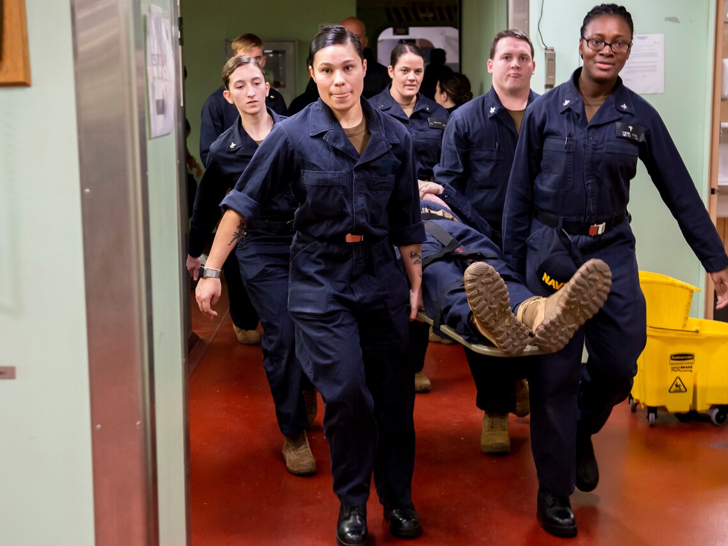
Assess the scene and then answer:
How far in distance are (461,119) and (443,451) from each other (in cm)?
148

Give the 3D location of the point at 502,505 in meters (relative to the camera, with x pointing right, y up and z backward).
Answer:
(0.52, -0.87, -3.48)

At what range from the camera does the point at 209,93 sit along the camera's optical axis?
8717 millimetres

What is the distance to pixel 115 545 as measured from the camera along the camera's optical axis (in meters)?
2.06

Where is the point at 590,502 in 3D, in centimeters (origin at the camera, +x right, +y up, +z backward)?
(85, -86, -351)

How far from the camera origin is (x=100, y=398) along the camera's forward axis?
2000mm

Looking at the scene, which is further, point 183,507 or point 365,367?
point 365,367

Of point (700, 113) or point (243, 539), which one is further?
point (700, 113)

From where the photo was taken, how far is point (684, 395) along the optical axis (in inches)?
169

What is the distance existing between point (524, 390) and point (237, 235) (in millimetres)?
1978

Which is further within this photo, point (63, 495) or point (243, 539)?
point (243, 539)

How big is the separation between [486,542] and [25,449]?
5.65 ft

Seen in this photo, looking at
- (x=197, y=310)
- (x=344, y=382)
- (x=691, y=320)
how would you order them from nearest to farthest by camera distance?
(x=344, y=382) → (x=691, y=320) → (x=197, y=310)

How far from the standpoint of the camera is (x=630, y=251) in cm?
328

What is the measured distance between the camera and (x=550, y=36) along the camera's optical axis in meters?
4.99

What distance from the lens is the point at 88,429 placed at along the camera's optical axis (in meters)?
2.01

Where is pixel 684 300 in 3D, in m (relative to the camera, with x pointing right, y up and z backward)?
(1.51, -0.13, -4.38)

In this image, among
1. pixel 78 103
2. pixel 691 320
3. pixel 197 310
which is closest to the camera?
pixel 78 103

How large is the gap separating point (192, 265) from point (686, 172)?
6.21 feet

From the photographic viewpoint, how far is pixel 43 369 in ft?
6.53

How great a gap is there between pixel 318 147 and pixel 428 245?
79cm

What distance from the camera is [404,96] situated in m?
5.13

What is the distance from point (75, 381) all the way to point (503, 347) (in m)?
1.38
